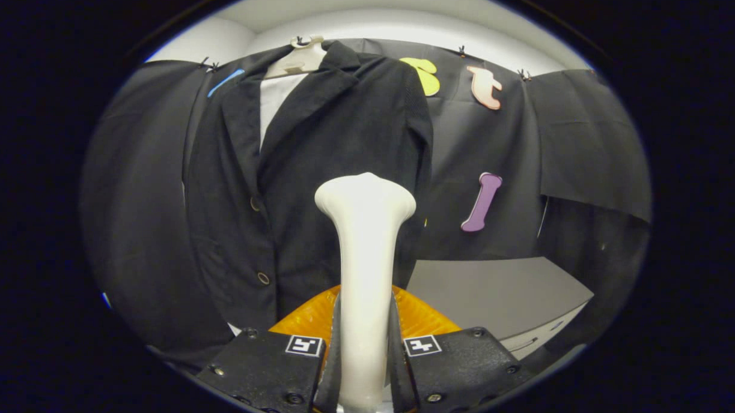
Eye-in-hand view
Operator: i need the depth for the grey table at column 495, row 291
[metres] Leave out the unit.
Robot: 0.270
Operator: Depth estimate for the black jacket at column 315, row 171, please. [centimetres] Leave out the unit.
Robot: 21.2
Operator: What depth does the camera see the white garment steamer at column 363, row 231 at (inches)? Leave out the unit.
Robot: 4.8
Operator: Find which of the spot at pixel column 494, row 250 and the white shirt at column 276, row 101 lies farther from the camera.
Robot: spot at pixel column 494, row 250
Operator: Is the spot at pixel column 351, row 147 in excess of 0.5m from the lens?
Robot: Nope
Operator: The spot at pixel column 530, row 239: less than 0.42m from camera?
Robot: Nope
